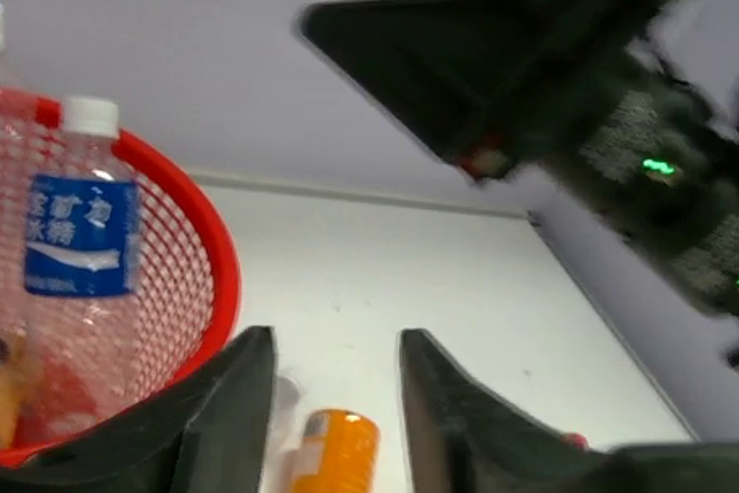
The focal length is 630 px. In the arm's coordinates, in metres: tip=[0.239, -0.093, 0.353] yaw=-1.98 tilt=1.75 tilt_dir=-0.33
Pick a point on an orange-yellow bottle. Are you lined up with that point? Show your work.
Orange-yellow bottle: at (334, 466)
Spot straight below the gripper: below the picture
Offset right in the picture ≈ 0.121 m
Offset up in the picture ≈ 0.167 m
Picture right, in the arm's axes = (cos(yaw), sin(yaw)) = (cos(-1.98), sin(-1.98)) = (-0.398, -0.917)
Picture up, in the arm's axes = (-sin(yaw), cos(yaw)) = (0.917, -0.398)
Move = offset right · picture right + offset up · picture up = 0.121 · (-0.398, -0.917) + 0.167 · (0.917, -0.398) = (0.105, -0.177) m
Target = tip + move = (0.239, -0.093) + (0.105, -0.177) = (0.344, -0.270) m
Distance to move = √(0.105² + (-0.177)²) = 0.206 m
Lined up (within 0.02 m)? 0.206 ≥ 0.02, so no
